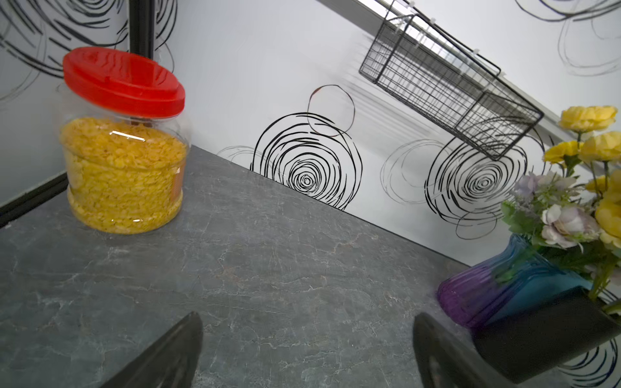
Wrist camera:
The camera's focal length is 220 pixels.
The image puts the spot at (72, 181) at a depth of 27.0 cm.
Looking through the camera, the spot at (84, 101) is about 22.1 cm away.
The camera sees the spot at (400, 321) at a depth of 42.9 cm.
The image puts the spot at (485, 178) at a depth of 61.3 cm.
